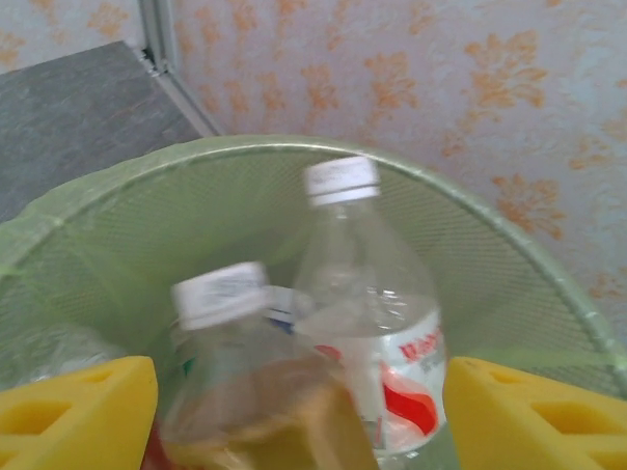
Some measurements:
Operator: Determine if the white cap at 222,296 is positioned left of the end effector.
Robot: yes
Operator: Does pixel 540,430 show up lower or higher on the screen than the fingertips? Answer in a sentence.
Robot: In the photo, pixel 540,430 appears lower than the fingertips.
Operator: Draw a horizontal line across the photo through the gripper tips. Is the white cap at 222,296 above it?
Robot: Yes.
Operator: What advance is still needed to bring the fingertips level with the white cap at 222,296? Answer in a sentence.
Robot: In the pointing direction, the distance still to close between the jaws and the white cap at 222,296 is 5.3 cm.
